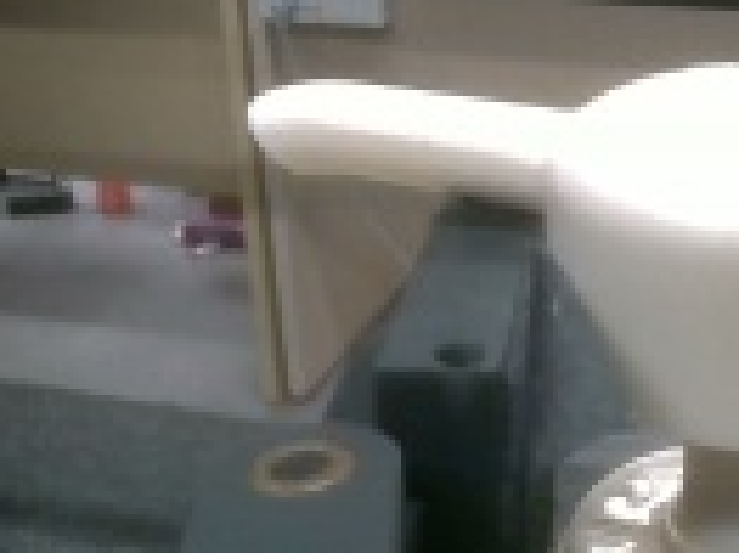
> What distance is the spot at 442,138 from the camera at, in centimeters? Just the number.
9.7
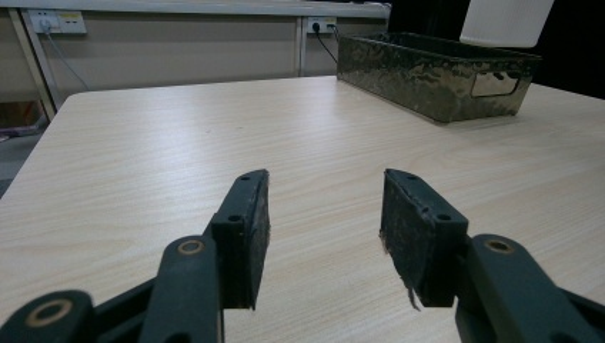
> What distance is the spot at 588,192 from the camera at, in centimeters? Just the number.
26.2
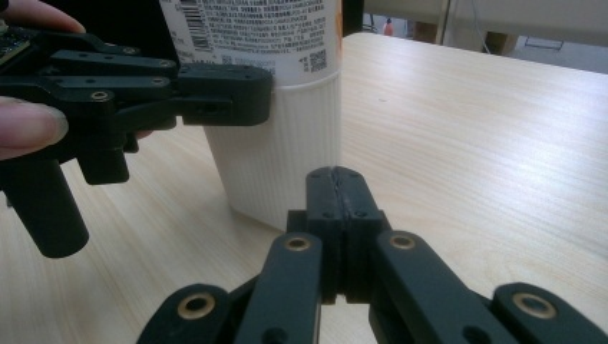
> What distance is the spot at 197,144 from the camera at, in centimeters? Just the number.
31.5
